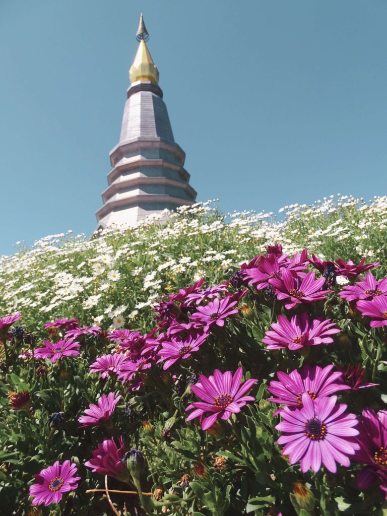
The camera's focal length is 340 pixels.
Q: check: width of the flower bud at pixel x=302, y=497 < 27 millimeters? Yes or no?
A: yes
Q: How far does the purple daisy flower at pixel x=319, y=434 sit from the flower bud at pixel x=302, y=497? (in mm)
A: 45 millimeters
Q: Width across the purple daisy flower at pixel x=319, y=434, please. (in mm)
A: 63 millimeters
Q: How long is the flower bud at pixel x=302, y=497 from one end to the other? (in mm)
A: 24 millimeters
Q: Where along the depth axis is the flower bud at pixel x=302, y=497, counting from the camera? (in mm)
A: 246 millimeters
